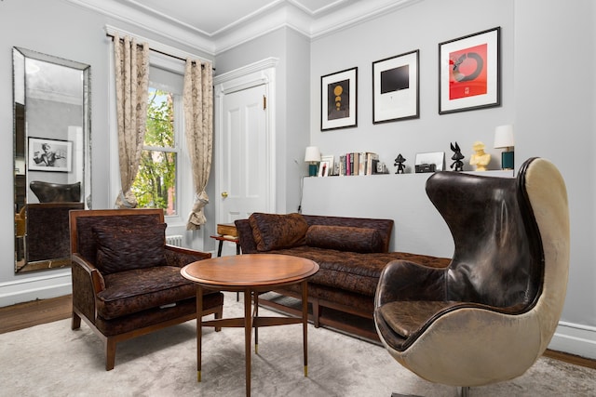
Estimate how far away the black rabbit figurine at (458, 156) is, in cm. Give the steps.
Opposite edges: (457, 142), (457, 171)
Actual span ≈ 24.9 cm
Span in the image = 171 - 142 = 29 px
Focal length ≈ 350 px
Depth = focal length * actual span / span in the image = 350 * 24.9 / 29 = 300.5 cm
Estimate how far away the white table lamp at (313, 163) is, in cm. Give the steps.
Opposite edges: (312, 145), (312, 176)
Actual span ≈ 34.9 cm
Span in the image = 176 - 145 = 31 px
Depth = focal length * actual span / span in the image = 350 * 34.9 / 31 = 394.0 cm
